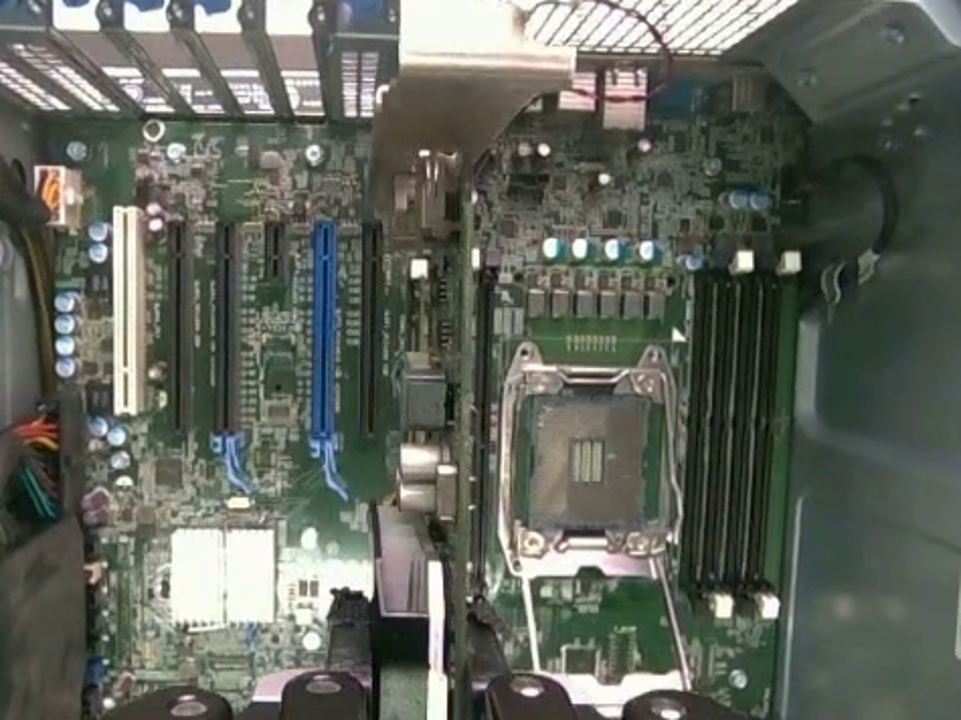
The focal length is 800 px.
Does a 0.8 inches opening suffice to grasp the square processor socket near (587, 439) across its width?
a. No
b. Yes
a
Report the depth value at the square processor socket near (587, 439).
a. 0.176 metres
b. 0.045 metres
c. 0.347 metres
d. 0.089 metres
c
